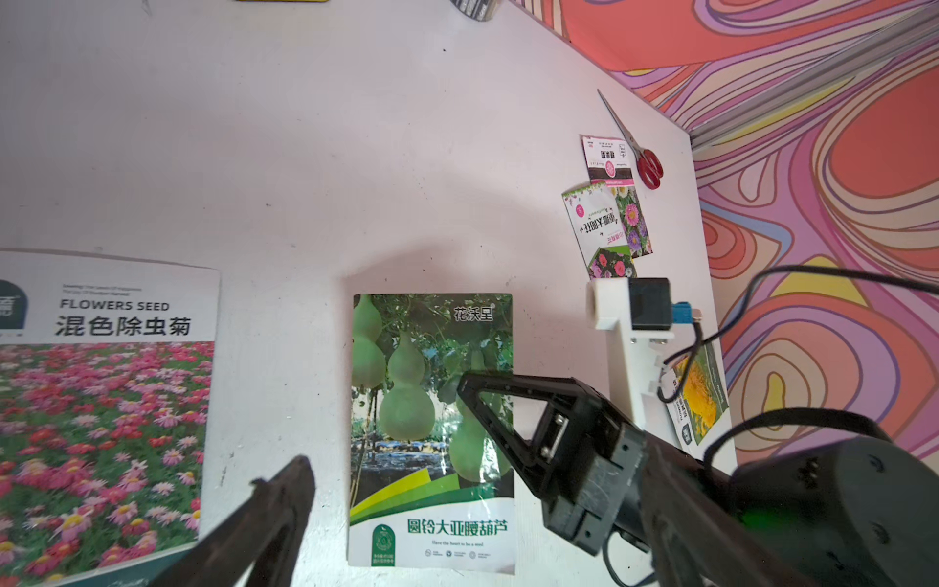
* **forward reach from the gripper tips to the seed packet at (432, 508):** 73 mm
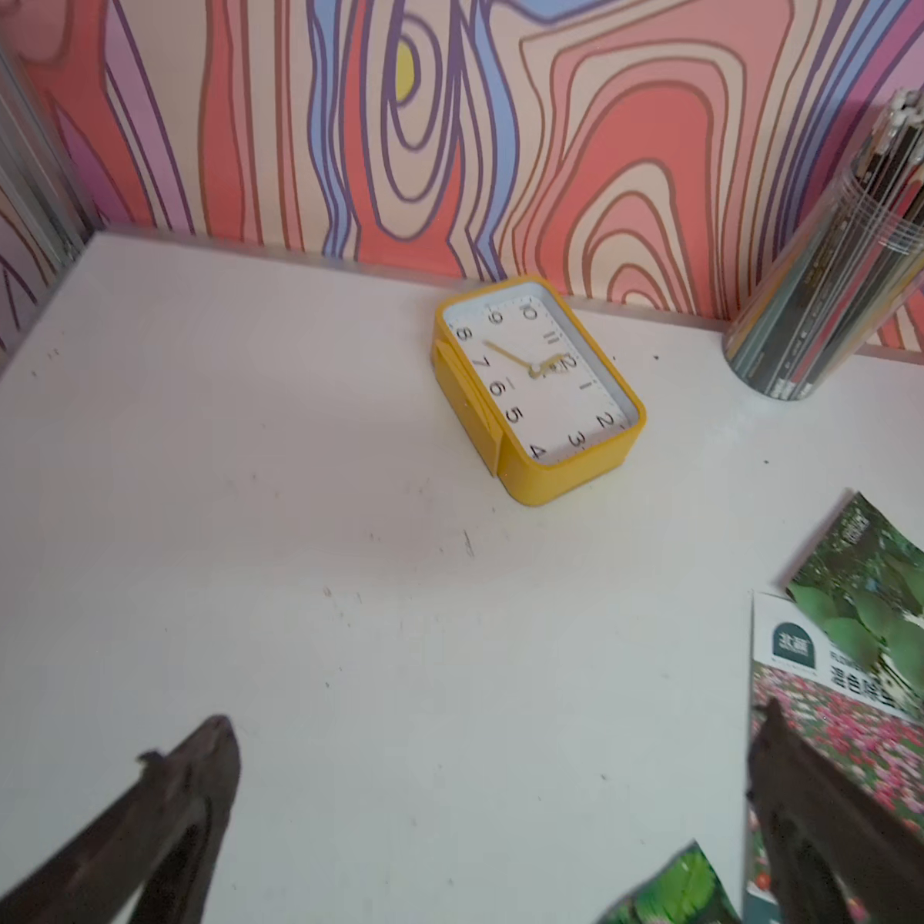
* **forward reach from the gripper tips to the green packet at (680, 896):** 68 mm
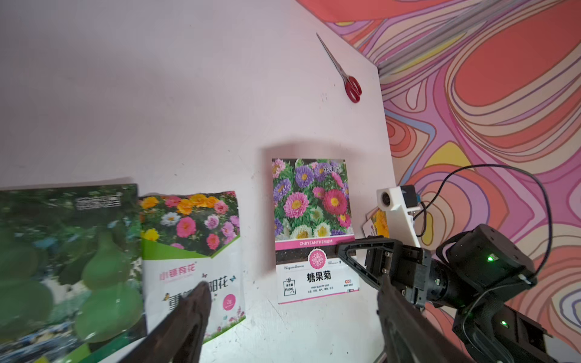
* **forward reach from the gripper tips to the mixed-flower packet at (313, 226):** 152 mm
